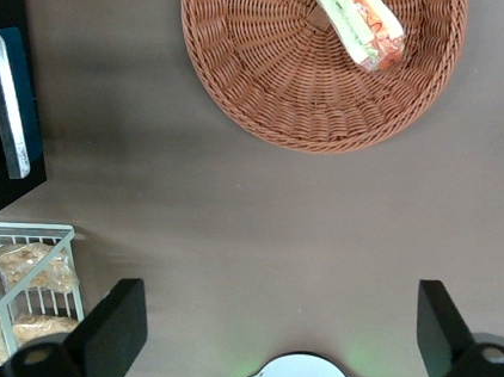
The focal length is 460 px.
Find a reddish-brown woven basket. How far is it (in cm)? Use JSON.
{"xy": [272, 63], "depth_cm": 53.9}
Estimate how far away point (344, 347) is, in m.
0.689
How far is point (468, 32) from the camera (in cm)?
52.5
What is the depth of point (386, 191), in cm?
59.9
